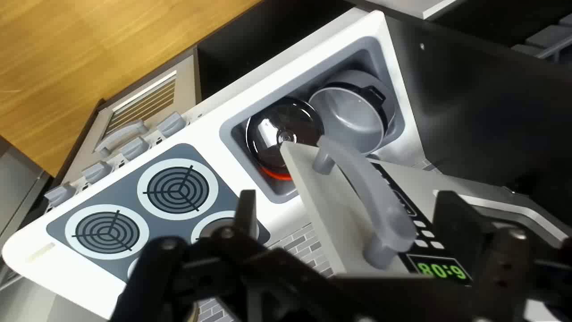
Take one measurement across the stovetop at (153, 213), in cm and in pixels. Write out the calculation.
Actual size ≈ 25.4 cm
Edges: (84, 256), (217, 174)
Size in the image = √((217 - 84)² + (256 - 174)²) = 156 px
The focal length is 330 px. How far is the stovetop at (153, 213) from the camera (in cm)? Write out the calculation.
Depth = focal length × actual size / size in the image = 330 × 25.4 / 156 = 53.7 cm
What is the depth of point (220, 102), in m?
0.475
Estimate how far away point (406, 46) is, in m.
0.442
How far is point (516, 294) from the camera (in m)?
0.082
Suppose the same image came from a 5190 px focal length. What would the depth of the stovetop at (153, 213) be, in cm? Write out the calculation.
Depth = focal length × actual size / size in the image = 5190 × 25.4 / 156 = 845.0 cm
